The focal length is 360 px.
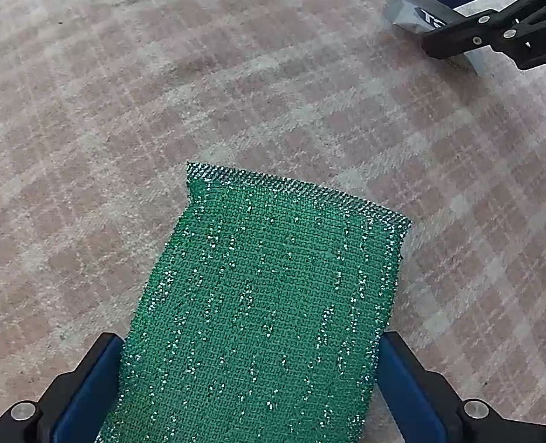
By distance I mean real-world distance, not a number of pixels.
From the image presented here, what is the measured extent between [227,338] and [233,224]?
0.122 feet

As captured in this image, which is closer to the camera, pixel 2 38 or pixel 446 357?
pixel 446 357

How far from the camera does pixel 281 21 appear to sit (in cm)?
19.5

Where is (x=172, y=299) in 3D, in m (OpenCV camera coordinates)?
(-0.032, 0.024, 0.108)

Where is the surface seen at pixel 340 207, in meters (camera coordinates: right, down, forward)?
(0.024, -0.005, 0.125)

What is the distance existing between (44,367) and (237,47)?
0.614 ft

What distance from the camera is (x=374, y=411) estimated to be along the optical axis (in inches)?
5.35

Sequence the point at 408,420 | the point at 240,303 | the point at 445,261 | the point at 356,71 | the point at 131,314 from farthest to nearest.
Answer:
1. the point at 356,71
2. the point at 445,261
3. the point at 131,314
4. the point at 240,303
5. the point at 408,420

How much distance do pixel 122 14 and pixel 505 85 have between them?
0.267m

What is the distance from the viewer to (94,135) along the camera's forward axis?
15.6cm

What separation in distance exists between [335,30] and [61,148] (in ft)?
0.558

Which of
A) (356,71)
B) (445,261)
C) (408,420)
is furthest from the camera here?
(356,71)

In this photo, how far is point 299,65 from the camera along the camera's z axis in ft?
0.605

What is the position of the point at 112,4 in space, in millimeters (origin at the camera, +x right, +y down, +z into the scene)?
(-100, -142, 185)

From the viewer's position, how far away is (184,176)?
0.511 ft

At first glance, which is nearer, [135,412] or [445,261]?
[135,412]

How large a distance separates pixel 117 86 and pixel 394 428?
0.701ft

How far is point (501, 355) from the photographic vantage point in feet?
0.496

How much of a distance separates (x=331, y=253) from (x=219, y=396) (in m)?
0.058

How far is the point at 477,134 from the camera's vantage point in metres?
0.190

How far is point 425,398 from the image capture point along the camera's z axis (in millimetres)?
76

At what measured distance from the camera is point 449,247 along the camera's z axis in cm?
16.4
